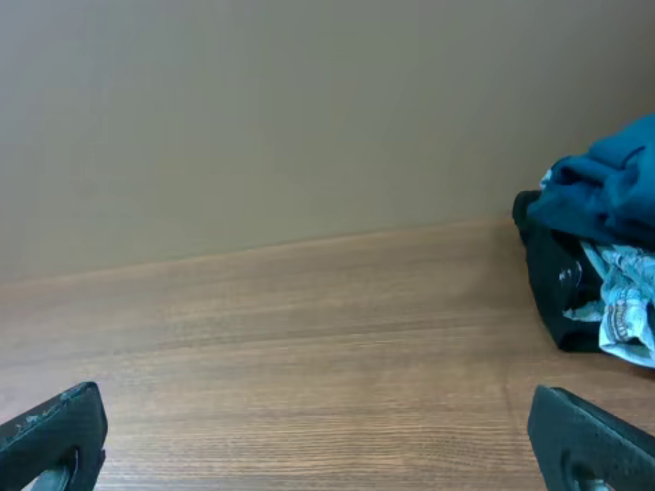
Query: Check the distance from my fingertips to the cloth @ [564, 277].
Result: 345 mm
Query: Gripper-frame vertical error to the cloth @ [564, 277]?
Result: down 111 mm
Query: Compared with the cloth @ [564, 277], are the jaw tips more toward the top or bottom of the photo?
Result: bottom
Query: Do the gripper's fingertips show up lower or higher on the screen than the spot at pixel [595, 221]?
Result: lower
